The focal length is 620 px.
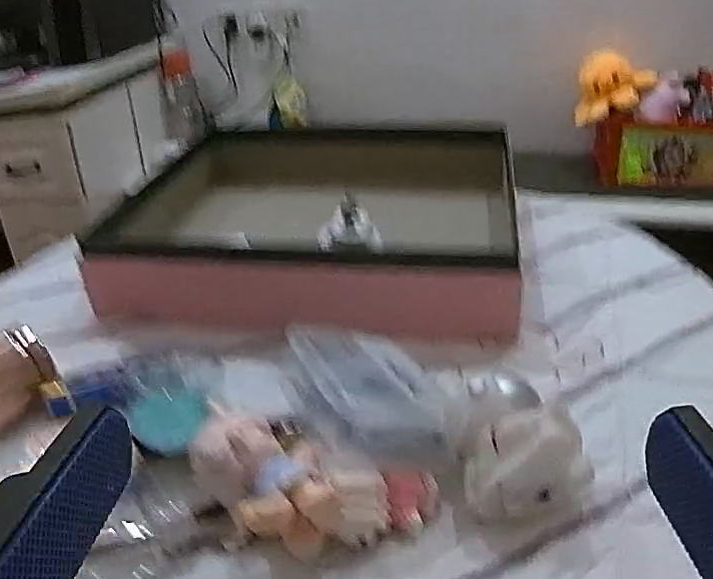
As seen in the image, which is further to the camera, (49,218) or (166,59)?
(166,59)

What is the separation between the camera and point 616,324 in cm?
33.7

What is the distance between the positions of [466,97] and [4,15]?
1.298 m

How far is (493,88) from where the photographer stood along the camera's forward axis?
4.617ft

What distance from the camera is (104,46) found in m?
1.262

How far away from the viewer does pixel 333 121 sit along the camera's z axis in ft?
5.047

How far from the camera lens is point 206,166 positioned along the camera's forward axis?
1.772 ft

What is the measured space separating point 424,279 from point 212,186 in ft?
0.959

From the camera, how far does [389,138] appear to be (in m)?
0.521

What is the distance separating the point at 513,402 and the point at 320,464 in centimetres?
8.0

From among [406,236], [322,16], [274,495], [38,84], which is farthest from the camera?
[322,16]

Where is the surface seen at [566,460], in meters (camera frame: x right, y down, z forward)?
(0.079, 0.067, 0.221)

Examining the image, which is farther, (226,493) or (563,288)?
(563,288)

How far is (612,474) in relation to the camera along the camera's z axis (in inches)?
9.65

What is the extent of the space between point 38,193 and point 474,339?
3.849ft

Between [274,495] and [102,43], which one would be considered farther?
[102,43]

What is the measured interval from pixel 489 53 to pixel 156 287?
1222 mm

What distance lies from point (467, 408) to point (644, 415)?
0.099 meters

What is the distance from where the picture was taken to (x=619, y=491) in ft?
0.774

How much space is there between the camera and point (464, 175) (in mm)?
515

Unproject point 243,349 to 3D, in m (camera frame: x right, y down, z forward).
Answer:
(-0.065, 0.035, 0.350)

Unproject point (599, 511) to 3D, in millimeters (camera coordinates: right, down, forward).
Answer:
(98, 93, 230)

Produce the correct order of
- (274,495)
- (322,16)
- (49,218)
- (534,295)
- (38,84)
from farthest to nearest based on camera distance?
(322,16), (49,218), (38,84), (534,295), (274,495)
